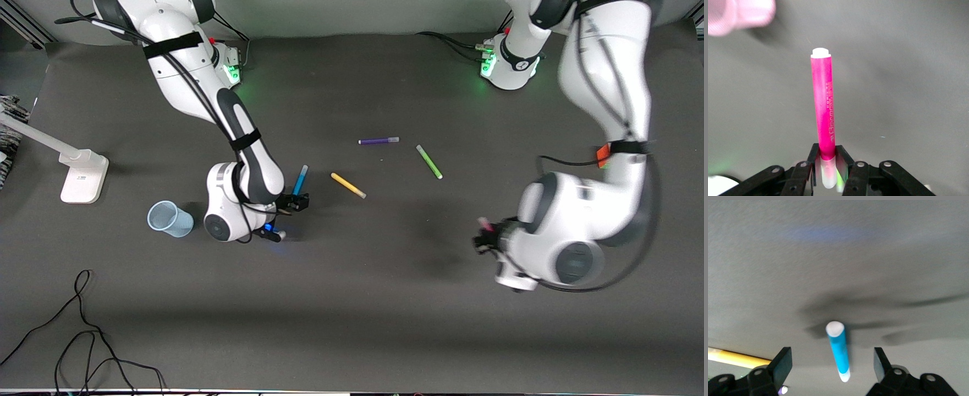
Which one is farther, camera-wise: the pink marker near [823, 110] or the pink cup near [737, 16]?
pink cup
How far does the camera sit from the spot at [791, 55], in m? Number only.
0.302
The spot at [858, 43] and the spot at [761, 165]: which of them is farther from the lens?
spot at [761, 165]
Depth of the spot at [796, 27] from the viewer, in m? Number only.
0.275
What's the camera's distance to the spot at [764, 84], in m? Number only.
0.346
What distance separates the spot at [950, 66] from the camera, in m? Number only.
0.263
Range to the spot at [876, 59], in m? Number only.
0.279
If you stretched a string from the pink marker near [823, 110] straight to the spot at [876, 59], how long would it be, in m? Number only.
0.192
